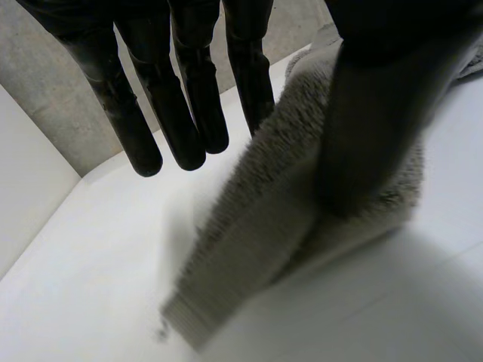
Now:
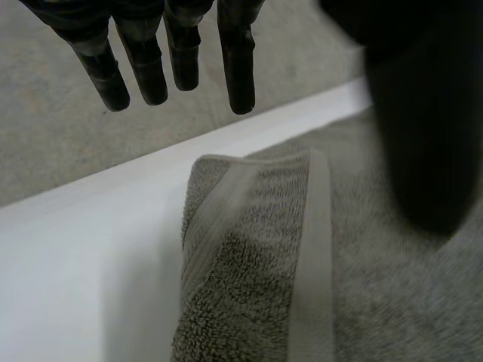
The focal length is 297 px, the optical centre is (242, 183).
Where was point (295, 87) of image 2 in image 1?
out of view
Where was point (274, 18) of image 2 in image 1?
out of view
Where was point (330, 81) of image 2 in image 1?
out of view
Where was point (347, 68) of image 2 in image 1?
out of view
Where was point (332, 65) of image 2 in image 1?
out of view
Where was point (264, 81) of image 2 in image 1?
out of view
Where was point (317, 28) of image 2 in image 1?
out of view
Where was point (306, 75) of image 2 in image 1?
out of view
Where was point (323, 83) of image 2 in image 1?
out of view
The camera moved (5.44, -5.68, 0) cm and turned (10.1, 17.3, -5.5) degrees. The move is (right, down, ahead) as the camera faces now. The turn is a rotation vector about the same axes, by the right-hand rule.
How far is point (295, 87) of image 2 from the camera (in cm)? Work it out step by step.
Same point in image 1: out of view, so can't triangulate
Estimated depth ≈ 71.1 cm
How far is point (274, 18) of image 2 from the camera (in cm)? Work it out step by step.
Same point in image 1: out of view, so can't triangulate
Estimated depth ≈ 64.4 cm
